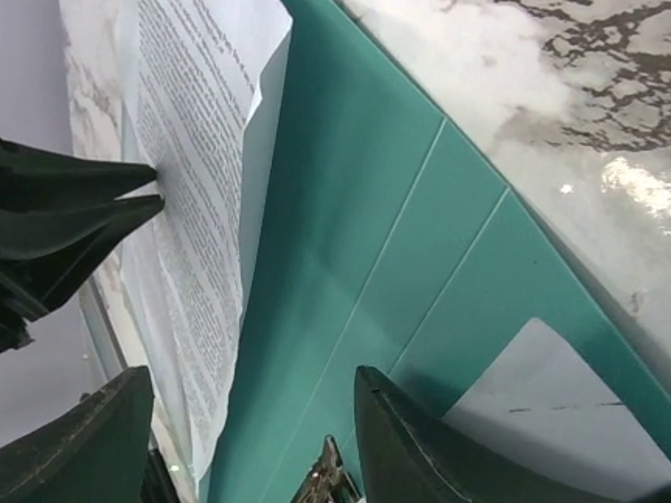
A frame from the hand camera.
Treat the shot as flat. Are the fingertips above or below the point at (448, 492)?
above

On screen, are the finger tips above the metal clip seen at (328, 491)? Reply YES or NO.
YES

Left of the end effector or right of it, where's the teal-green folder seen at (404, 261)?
right

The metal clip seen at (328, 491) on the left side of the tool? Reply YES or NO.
NO

